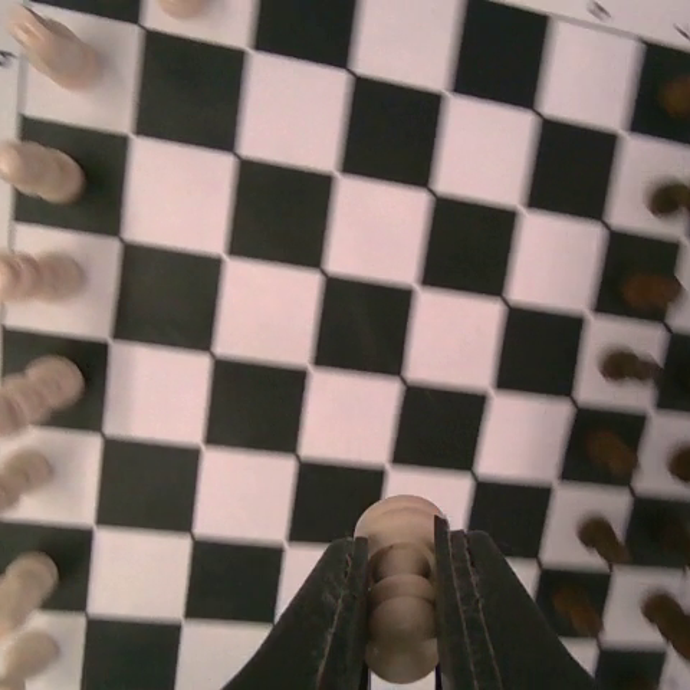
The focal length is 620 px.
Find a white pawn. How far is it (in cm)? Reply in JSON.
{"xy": [30, 166], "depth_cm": 18.3}
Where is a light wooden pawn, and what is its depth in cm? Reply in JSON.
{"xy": [22, 588], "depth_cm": 21.7}
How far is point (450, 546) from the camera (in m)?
0.086
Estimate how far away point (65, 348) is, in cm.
22.5
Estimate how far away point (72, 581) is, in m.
0.240
